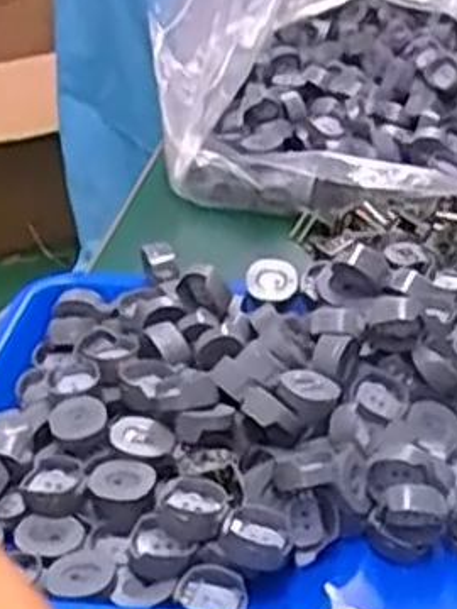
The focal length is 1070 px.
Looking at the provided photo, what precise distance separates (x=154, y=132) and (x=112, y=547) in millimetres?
877

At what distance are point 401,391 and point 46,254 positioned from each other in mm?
1552

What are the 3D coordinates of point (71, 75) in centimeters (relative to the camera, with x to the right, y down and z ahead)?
(-19.0, -28.0, 136.7)

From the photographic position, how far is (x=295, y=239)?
0.699 metres

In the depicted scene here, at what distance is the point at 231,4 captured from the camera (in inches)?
30.91

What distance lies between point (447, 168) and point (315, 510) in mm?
342

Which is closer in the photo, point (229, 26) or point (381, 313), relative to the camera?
point (381, 313)

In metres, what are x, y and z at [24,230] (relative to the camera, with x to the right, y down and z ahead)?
(-0.366, -0.131, 2.001)

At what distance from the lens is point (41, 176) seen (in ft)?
6.410

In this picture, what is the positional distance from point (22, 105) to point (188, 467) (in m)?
1.554

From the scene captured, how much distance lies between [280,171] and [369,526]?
1.007 feet

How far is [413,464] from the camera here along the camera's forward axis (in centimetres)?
45.6

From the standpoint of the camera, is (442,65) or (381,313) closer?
(381,313)

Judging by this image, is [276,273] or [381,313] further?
[276,273]

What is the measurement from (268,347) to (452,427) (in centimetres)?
9.6

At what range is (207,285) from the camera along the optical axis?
0.539 metres

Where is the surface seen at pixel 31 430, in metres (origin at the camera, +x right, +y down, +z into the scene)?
(-0.090, 0.058, 0.501)

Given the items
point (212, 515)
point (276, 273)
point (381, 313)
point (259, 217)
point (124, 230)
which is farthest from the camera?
point (124, 230)

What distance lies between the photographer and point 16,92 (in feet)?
6.278

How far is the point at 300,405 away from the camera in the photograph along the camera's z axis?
47.5 cm

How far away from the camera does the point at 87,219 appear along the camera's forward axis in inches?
57.12

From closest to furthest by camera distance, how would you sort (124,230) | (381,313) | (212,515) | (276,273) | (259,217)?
(212,515)
(381,313)
(276,273)
(259,217)
(124,230)

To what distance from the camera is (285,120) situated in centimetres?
73.6
